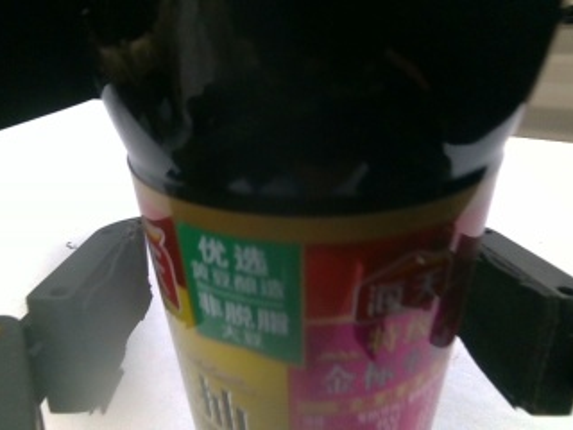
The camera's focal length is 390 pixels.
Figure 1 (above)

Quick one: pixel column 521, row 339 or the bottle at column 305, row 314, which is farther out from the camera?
Pixel column 521, row 339.
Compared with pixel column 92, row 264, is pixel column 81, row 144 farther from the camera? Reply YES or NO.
YES.
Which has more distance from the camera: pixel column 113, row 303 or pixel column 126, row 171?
Pixel column 126, row 171.
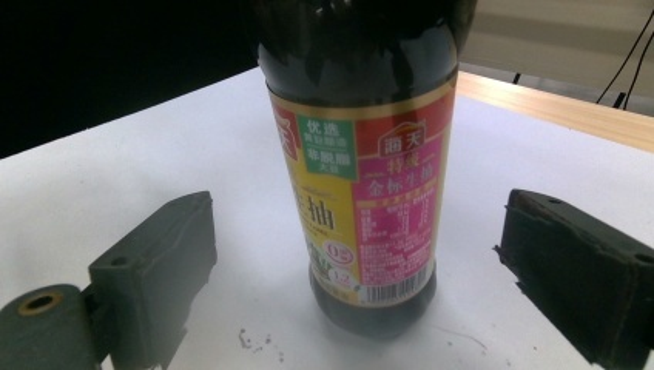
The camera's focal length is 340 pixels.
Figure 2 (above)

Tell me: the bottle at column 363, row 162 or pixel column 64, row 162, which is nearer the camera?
The bottle at column 363, row 162.
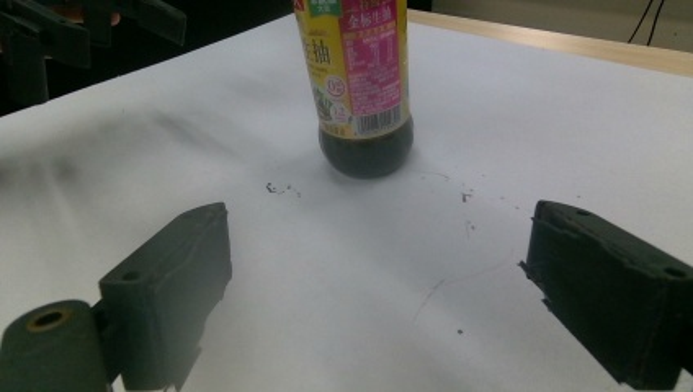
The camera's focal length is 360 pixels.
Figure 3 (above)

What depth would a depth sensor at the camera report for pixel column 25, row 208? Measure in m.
0.277 m.
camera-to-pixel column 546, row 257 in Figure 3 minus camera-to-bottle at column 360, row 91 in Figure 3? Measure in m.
-0.109 m.
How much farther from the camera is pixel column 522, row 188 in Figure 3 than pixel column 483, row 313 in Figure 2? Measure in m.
0.042 m.
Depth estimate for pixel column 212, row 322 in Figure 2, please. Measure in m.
0.188 m.
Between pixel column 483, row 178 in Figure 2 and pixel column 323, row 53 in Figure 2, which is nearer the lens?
Pixel column 323, row 53 in Figure 2.
